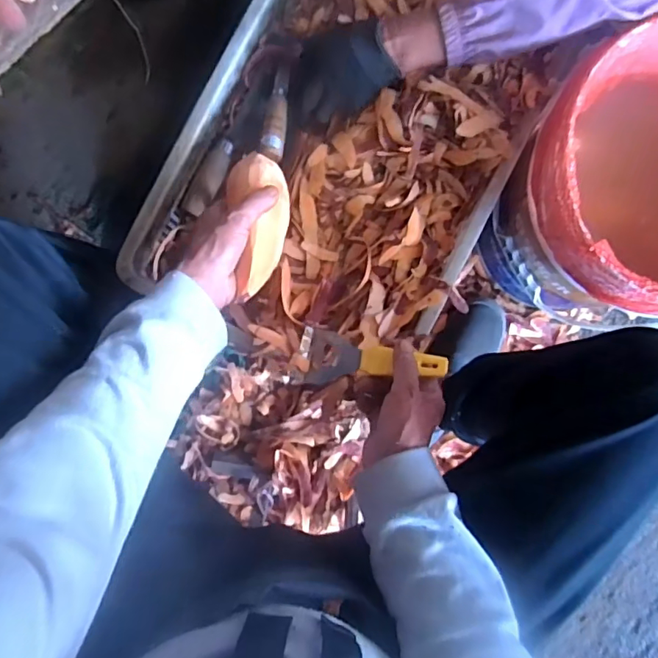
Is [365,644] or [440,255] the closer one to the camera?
[365,644]

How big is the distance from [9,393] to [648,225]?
75.2 centimetres

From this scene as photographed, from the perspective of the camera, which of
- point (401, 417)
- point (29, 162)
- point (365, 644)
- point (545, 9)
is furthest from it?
point (29, 162)

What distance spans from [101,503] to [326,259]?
0.411 m

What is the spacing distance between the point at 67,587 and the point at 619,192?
0.747 meters

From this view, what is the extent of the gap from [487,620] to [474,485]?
4.69 inches

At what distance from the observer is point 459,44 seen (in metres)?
0.575

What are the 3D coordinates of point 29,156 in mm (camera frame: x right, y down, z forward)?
(-482, -276, 909)

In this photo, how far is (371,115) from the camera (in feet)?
2.086

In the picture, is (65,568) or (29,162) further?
(29,162)

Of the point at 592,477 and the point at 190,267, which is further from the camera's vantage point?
the point at 190,267

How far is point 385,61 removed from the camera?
1.975ft

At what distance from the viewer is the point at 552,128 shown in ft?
1.780

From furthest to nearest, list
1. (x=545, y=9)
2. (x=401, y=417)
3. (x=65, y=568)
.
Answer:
(x=545, y=9)
(x=401, y=417)
(x=65, y=568)

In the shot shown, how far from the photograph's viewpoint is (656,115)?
2.061 feet

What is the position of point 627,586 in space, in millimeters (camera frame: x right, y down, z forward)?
(537, 464, 877)

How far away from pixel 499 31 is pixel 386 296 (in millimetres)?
303

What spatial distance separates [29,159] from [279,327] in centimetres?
57.3

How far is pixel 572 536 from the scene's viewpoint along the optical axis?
39.4 cm

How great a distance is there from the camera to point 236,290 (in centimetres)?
53.0

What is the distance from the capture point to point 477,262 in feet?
2.820

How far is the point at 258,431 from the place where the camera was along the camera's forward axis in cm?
84.9

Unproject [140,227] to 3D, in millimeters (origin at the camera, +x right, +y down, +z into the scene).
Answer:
(-213, -113, 625)
